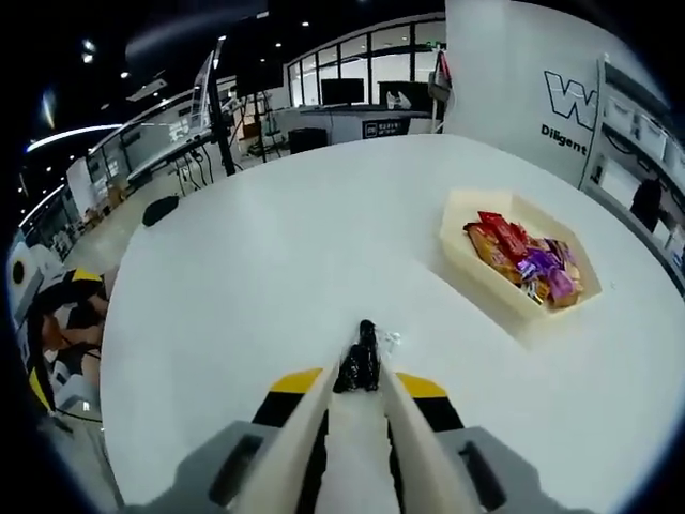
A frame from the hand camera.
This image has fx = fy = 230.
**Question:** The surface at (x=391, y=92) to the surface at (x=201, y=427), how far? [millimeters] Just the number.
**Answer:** 2530

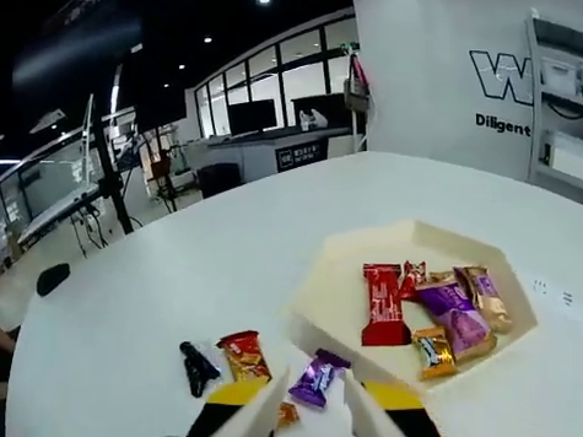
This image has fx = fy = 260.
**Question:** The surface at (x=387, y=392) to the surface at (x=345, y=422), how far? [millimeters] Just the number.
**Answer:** 69

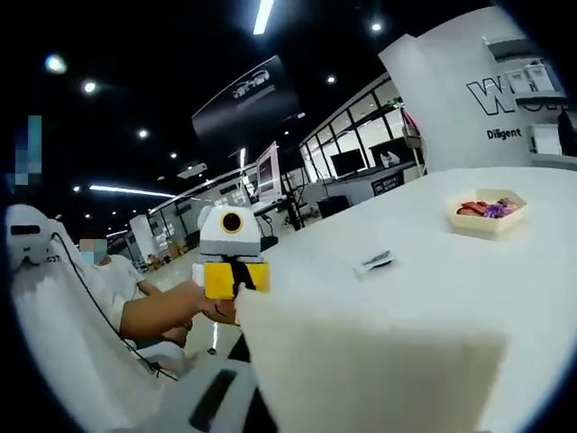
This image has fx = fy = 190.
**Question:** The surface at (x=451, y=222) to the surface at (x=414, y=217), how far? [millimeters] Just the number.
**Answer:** 130

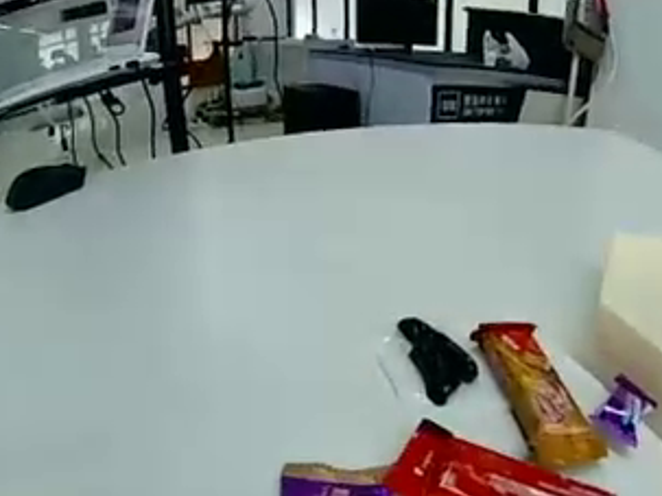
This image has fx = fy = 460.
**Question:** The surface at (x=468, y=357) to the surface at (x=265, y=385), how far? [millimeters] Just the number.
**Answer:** 95

